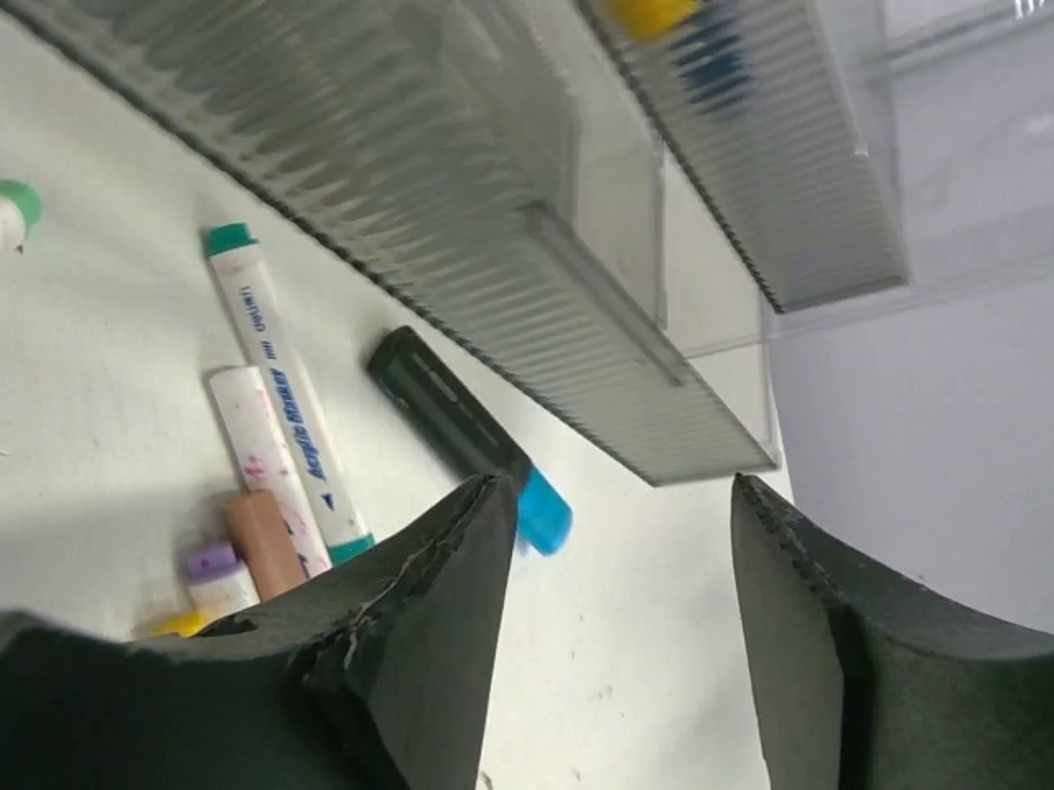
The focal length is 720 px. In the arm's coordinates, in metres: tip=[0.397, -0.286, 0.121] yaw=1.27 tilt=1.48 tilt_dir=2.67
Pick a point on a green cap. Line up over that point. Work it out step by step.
Green cap: at (13, 190)
Going straight down, the gripper lands at: (296, 550)
Gap right in the image ~ -0.085 m
Gap up in the image ~ 0.054 m
Image right, in the arm's axes = (cos(yaw), sin(yaw)) = (cos(1.27), sin(1.27)) = (0.296, 0.955)
Image up, in the arm's axes = (-sin(yaw), cos(yaw)) = (-0.955, 0.296)
Move = gap right * image right + gap up * image up = -0.085 * (0.296, 0.955) + 0.054 * (-0.955, 0.296) = (-0.077, -0.065) m
Goal = tip + move = (0.397, -0.286) + (-0.077, -0.065) = (0.320, -0.351) m
Distance to move = sqrt((-0.077)**2 + (-0.065)**2) = 0.101 m
Lined up already (within 0.02 m)? 0.101 >= 0.02, so no
